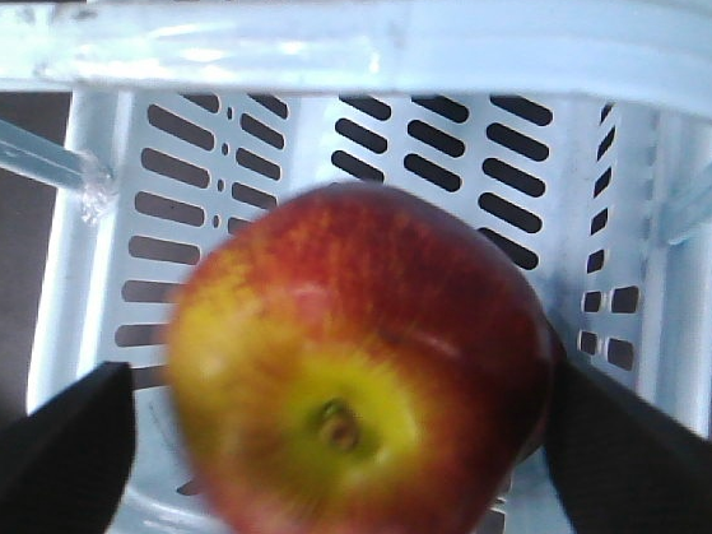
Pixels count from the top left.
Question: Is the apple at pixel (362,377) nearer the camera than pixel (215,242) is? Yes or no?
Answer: yes

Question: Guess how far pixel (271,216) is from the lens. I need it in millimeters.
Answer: 118 millimeters from the camera.

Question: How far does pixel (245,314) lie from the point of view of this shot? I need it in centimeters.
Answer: Looks like 11.0 centimeters.

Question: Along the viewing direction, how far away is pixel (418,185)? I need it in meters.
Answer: That's 0.324 meters.

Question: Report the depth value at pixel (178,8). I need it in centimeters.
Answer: 10.9 centimeters, roughly.

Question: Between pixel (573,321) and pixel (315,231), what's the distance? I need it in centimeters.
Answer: Approximately 21.3 centimeters.

